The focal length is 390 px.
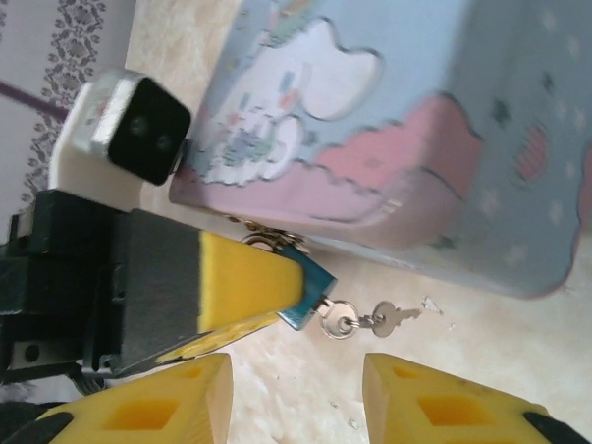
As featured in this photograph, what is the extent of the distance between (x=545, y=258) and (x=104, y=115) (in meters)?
0.165

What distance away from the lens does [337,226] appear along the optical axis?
8.2cm

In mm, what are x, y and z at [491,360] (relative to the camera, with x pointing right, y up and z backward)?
(83, -59, -162)

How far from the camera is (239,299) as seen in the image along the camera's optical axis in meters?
0.133

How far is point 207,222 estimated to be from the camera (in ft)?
1.180

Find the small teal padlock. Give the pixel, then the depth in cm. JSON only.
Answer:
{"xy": [312, 284], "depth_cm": 14.4}

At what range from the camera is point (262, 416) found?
0.264 m

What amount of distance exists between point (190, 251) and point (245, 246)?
19mm

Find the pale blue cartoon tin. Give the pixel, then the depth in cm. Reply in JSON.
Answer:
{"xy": [394, 115], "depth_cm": 7.6}

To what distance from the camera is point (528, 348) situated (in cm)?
15.3

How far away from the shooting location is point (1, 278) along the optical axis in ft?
0.424

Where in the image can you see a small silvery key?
(337,317)

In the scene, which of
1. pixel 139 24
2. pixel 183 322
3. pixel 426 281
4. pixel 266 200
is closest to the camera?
pixel 266 200

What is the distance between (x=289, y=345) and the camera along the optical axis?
255 mm

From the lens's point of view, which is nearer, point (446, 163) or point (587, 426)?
point (446, 163)

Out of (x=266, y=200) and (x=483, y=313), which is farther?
(x=483, y=313)

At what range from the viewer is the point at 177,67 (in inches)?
18.92

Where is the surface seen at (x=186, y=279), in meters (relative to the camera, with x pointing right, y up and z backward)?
(-0.038, -0.020, -0.134)

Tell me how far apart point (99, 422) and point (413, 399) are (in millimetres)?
54

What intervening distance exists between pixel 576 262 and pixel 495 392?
0.104 m
